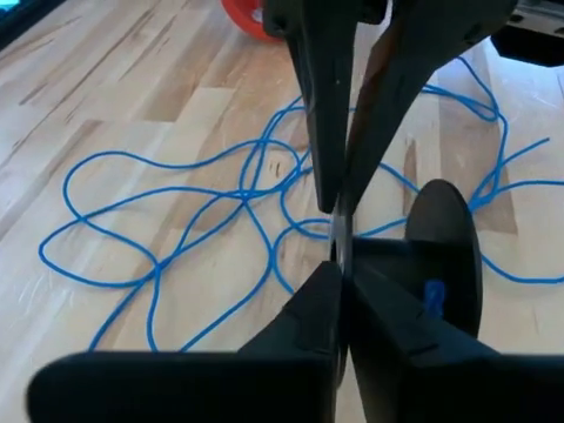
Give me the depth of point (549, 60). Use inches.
6.3 inches from the camera.
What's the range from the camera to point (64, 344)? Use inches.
Approximately 8.5 inches.
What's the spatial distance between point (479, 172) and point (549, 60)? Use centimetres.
They're about 11.0 centimetres apart.
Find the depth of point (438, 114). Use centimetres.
It's 30.3 centimetres away.
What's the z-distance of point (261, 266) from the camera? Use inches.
I'd say 9.2 inches.
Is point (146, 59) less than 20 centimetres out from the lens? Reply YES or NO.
NO.
